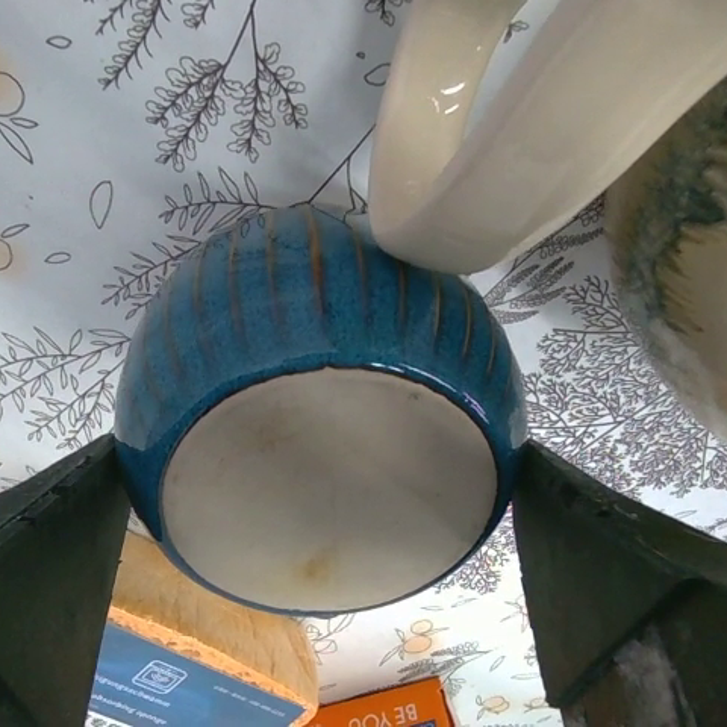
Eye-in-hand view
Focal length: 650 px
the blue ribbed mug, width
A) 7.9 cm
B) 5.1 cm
A
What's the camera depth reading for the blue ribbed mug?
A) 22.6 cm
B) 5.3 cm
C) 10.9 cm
C
